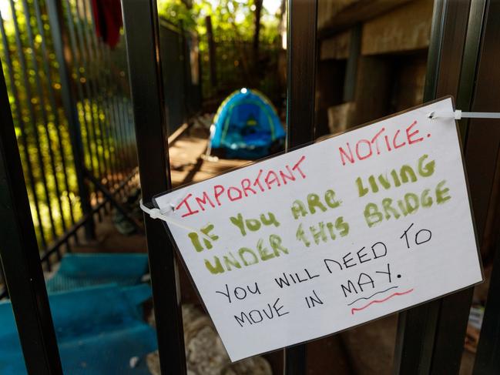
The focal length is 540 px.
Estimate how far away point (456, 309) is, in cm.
57.5
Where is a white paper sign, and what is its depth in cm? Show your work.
Pixel: (329, 232)
Opposite edges: (192, 278), (465, 185)
Size in the image = sqrt((465 - 192)**2 + (278 - 185)**2) = 288 px
Physical size ~ 29.3 cm
Depth = focal length * physical size / size in the image = 540 * 29.3 / 288 = 54.9 cm
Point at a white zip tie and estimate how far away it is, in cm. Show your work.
Pixel: (169, 219)
Opposite edges: (139, 204), (213, 239)
Size in the image = sqrt((213 - 139)**2 + (239 - 204)**2) = 82 px
Physical size ~ 8.2 cm
Depth = focal length * physical size / size in the image = 540 * 8.2 / 82 = 54.0 cm
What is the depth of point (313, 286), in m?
0.56
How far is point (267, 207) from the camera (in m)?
0.54
